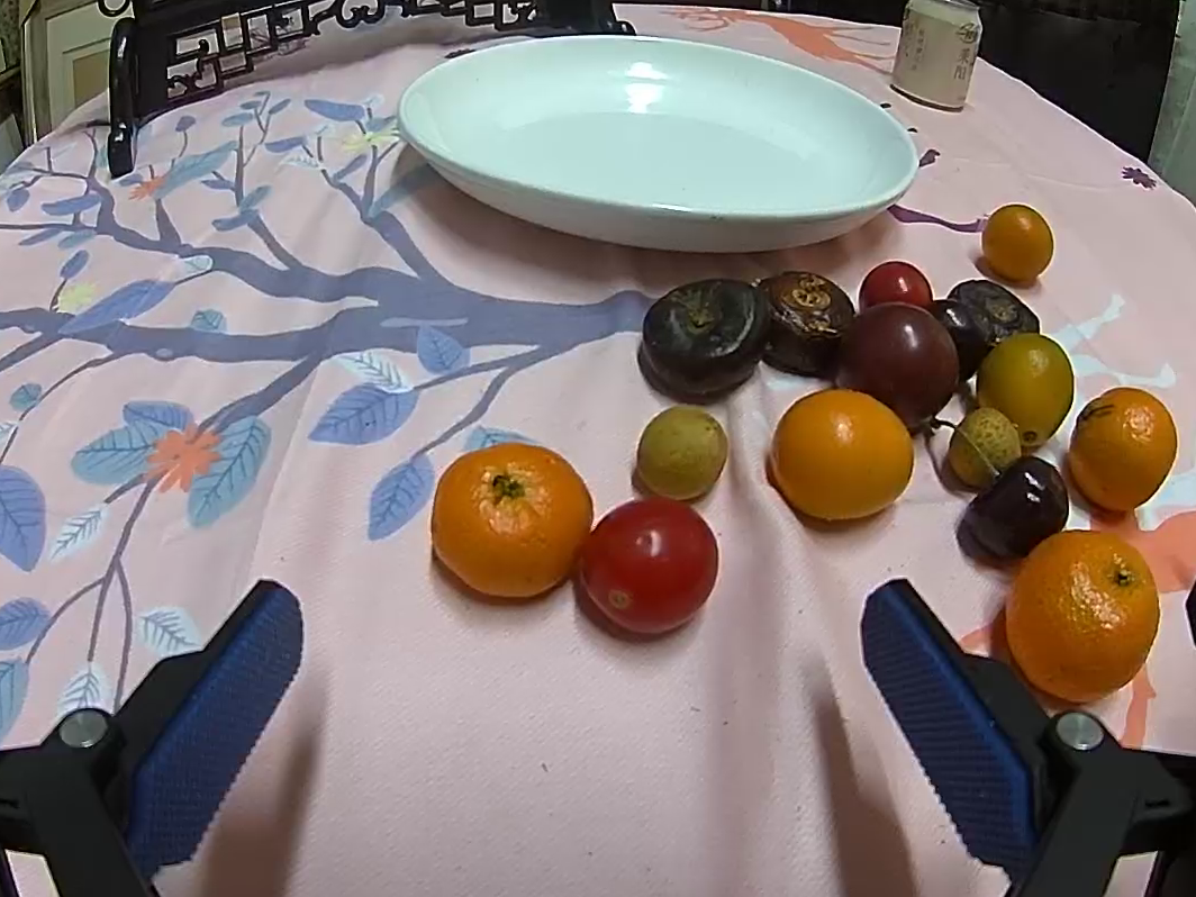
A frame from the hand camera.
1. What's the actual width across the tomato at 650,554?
About 31 mm.
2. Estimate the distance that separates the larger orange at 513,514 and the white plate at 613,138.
About 260 mm.
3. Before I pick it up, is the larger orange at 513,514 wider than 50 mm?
No.
